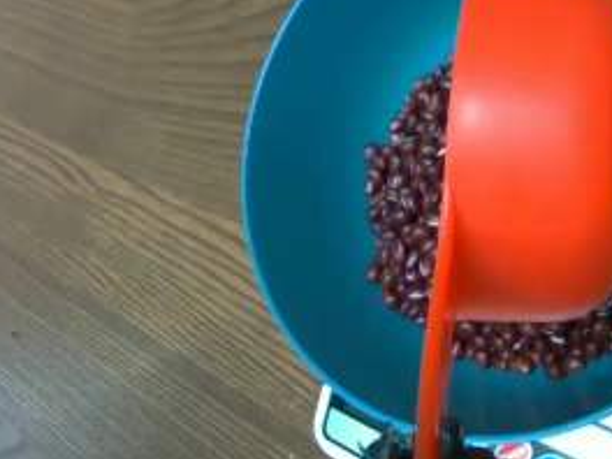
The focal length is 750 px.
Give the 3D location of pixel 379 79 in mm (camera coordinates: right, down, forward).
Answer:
(28, -56, 280)

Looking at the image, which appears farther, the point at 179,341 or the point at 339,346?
the point at 179,341

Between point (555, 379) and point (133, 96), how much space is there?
12.41 inches

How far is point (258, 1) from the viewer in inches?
16.17

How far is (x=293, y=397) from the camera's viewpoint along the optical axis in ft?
1.173

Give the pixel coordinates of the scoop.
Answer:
(538, 142)

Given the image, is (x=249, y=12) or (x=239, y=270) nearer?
(x=239, y=270)

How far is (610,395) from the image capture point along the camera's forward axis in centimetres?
19.0

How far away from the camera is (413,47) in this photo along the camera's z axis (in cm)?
27.6

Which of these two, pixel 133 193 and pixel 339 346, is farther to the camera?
pixel 133 193

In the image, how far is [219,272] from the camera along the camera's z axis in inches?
15.65

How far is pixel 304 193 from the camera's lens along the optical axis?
269mm

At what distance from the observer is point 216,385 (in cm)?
38.7

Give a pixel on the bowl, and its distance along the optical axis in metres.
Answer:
(293, 142), 0.267 metres

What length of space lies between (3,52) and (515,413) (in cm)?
45.9

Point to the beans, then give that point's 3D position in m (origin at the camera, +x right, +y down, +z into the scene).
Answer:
(402, 246), at (0.034, 0.006, 0.262)

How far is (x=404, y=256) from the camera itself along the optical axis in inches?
10.26

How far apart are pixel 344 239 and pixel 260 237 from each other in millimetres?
37

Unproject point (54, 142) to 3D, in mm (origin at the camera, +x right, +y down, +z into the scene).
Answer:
(-150, -54, 498)

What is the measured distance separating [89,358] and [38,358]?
1.75 inches
